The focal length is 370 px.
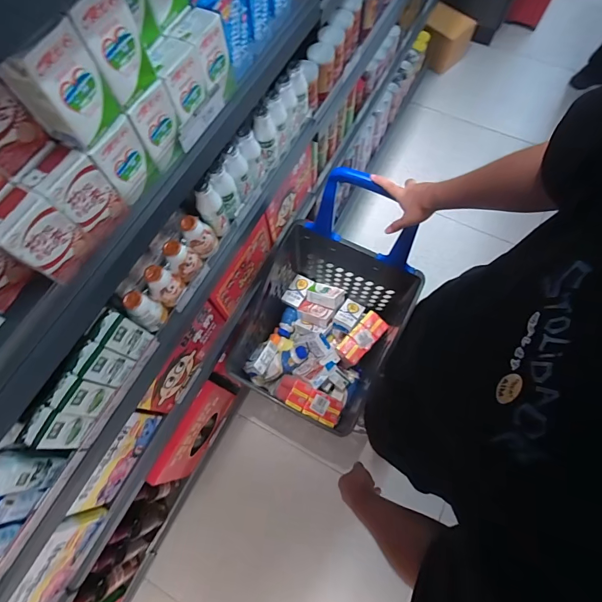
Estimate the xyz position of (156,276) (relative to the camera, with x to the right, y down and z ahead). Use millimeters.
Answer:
(-258, -45, 651)

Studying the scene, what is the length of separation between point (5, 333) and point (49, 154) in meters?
0.230

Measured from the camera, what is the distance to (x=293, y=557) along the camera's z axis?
132.8 cm

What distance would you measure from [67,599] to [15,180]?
0.923 m

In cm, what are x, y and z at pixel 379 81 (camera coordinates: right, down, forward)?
(27.8, -78.6, 130.1)

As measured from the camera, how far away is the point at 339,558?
1.313m

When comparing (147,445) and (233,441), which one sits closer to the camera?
(147,445)

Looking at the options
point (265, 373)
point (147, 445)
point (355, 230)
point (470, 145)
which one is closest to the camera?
point (147, 445)

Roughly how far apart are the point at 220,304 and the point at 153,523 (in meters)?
0.710

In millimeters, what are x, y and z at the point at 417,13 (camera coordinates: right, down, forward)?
(437, -1084, 1367)

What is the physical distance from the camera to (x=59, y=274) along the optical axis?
1.446ft

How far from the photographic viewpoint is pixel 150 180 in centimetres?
49.8

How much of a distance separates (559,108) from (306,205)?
155.7 centimetres

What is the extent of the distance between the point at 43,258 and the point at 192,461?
0.905 meters

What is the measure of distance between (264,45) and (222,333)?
0.670 m

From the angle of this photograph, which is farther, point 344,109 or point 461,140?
point 461,140

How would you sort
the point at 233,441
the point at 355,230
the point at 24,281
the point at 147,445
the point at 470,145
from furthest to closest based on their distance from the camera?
the point at 470,145, the point at 355,230, the point at 233,441, the point at 147,445, the point at 24,281

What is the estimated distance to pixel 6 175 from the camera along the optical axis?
0.383 metres

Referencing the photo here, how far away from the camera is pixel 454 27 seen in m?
1.734

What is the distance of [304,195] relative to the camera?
1.122m

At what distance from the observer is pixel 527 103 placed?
1866 millimetres

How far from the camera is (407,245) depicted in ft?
2.987

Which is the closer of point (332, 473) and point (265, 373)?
point (265, 373)
